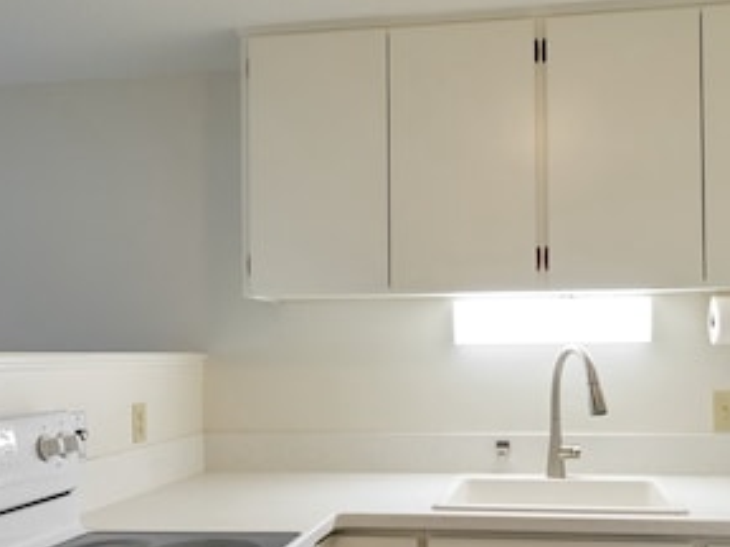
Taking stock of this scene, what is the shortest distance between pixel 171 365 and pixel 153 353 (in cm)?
10

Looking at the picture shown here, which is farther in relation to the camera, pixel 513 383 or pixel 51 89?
pixel 51 89

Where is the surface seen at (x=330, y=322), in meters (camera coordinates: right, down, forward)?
(-0.10, 0.17, 2.34)

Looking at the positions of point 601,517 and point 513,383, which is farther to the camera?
point 513,383

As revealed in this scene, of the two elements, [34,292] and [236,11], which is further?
[34,292]

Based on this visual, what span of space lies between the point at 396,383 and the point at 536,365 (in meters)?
0.45

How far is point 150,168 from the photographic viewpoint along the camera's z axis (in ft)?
8.50

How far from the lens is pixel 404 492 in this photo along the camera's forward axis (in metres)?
1.86

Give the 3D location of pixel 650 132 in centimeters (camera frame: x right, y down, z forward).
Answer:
(75, -37, 183)

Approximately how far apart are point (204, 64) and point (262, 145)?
0.52 metres

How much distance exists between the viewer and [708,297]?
194 cm

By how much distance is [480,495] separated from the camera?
1.98 metres

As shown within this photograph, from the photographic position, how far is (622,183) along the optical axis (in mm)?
1836

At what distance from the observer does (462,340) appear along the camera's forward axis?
2162mm

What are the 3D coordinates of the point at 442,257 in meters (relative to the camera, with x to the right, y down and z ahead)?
(0.22, -0.04, 1.96)

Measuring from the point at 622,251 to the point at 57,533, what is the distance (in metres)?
1.47

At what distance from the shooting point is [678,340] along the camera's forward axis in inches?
77.5

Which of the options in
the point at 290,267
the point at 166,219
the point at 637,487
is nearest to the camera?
the point at 637,487

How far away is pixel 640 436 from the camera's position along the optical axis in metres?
1.95

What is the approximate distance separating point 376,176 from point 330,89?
0.90ft

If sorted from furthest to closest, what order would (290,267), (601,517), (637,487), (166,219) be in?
(166,219) > (290,267) > (637,487) > (601,517)

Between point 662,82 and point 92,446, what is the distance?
5.63ft

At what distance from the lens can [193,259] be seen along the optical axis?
251 cm
